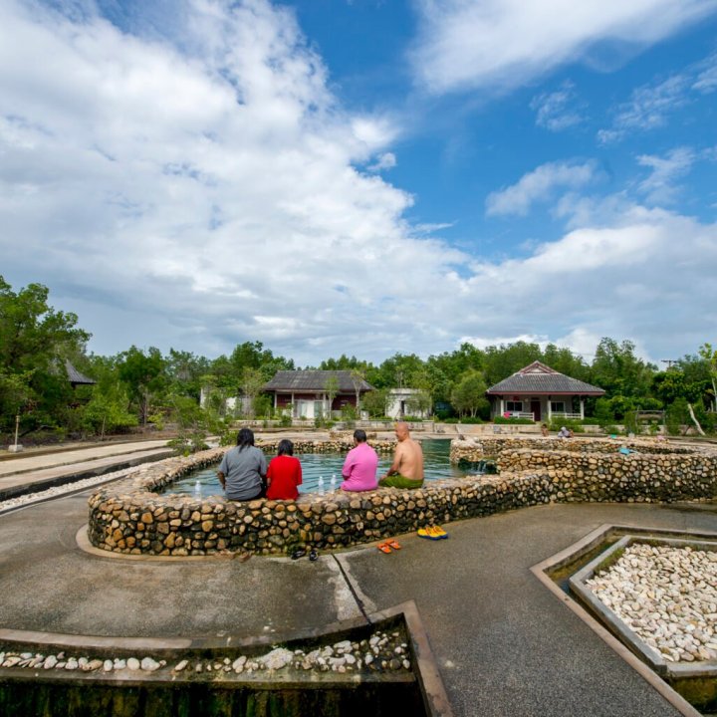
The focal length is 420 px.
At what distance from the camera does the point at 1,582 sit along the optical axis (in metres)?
4.32

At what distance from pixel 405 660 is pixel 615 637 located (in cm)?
188

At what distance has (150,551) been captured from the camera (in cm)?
529

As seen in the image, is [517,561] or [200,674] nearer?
[200,674]

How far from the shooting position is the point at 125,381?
2641 centimetres

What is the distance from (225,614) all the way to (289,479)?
210cm

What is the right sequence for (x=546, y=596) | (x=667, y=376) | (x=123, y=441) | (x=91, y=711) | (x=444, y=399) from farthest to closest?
1. (x=444, y=399)
2. (x=667, y=376)
3. (x=123, y=441)
4. (x=546, y=596)
5. (x=91, y=711)

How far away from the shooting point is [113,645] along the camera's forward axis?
10.6ft

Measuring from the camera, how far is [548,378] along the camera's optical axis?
33750 mm

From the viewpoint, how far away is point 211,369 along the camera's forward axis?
52.0m

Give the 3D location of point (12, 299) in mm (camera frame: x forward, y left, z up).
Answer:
(17000, 14049, 2406)

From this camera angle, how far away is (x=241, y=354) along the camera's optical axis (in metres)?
52.4

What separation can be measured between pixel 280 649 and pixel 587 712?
215cm

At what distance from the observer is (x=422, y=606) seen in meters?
3.88

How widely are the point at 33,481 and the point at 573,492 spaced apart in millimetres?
11234

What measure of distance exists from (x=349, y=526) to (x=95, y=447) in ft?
47.9

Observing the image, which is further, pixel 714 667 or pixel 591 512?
pixel 591 512

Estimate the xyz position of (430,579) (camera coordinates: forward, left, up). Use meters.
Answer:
(4.52, -0.78, -2.38)

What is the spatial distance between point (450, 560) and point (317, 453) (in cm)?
1376

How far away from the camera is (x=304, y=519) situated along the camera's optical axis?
5.45 m

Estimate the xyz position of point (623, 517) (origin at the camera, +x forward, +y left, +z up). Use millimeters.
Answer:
(7207, -4568, -2734)

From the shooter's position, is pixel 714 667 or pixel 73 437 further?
pixel 73 437

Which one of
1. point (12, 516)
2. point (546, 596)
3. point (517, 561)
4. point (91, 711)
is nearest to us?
point (91, 711)
